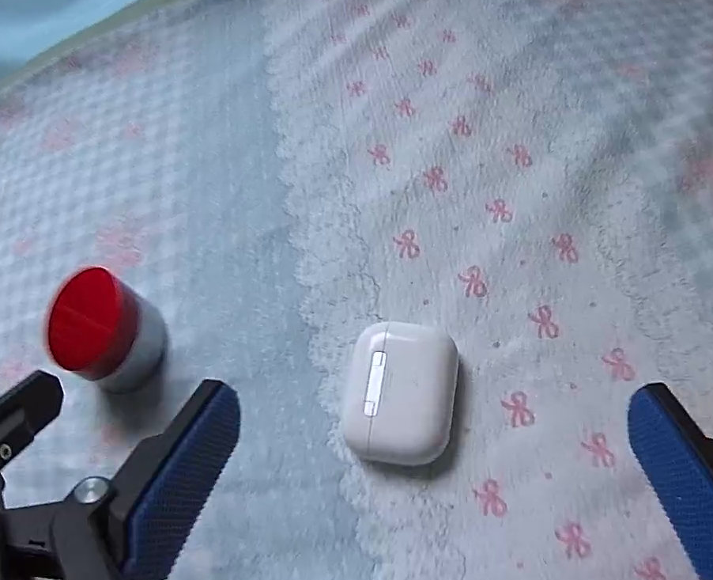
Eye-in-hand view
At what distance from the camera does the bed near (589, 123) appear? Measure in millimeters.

242

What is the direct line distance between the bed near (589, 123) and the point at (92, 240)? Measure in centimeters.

30.9

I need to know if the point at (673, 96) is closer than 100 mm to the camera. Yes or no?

no

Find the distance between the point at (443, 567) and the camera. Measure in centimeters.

16.7

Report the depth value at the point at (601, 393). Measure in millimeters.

182

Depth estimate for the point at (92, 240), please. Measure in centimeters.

27.5

